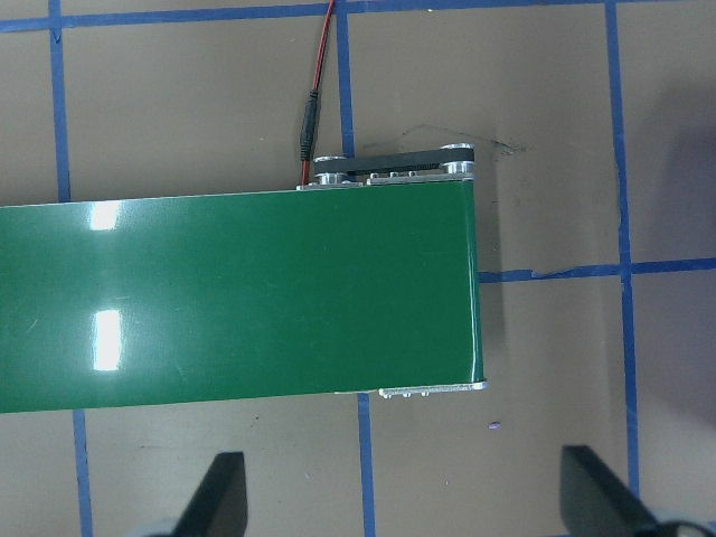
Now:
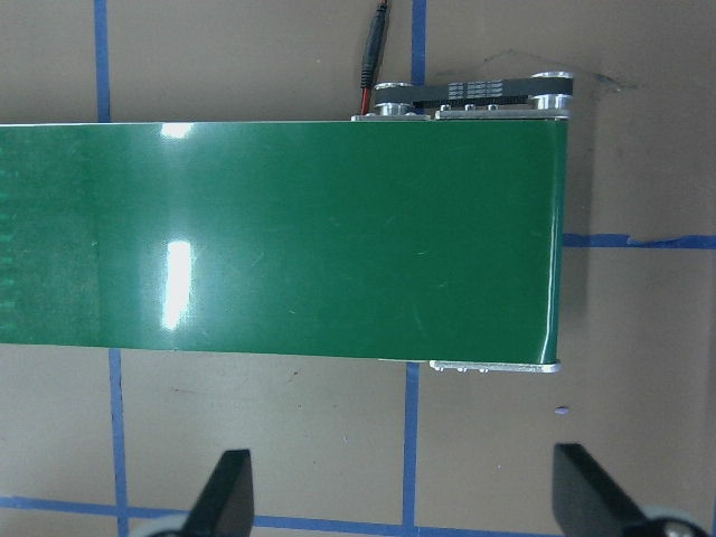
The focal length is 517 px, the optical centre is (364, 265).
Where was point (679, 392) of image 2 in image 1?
[588, 398]
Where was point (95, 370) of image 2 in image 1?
[59, 436]
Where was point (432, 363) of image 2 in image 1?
[381, 391]
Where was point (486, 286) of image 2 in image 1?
[420, 321]
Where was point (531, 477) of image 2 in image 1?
[476, 489]
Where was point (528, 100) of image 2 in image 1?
[440, 166]
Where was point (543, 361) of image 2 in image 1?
[473, 380]
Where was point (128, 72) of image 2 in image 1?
[86, 154]
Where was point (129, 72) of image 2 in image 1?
[87, 154]
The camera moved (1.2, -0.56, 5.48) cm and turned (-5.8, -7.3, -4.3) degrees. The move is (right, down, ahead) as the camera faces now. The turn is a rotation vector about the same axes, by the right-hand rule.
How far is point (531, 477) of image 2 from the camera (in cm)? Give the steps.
In image 1: (476, 489)
Lens distortion: small
Without the rotation = (476, 489) rotated by (5.8, 7.3, 4.3) degrees = (526, 446)
Disparity in y = 446 − 477 = -31 px
Pixels from centre = 446 − 265 = 181 px
Depth = (focal length × move down − pixels from centre × move ahead) / disparity = (517 × (-0.56) − 181 × 5.48) / (-31) = (-289.52 − 991.88) / (-31) = -1281.4 / (-31) = 41.3 cm
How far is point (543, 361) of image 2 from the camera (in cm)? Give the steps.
In image 1: (473, 380)
Lens distortion: small
Without the rotation = (473, 380) rotated by (5.8, 7.3, 4.3) degrees = (534, 340)
Disparity in y = 340 − 361 = -21 px
Pixels from centre = 340 − 265 = 75 px
Depth = (focal length × move down − pixels from centre × move ahead) / disparity = (517 × (-0.56) − 75 × 5.48) / (-21) = (-289.52 − 411) / (-21) = -700.52 / (-21) = 33.4 cm
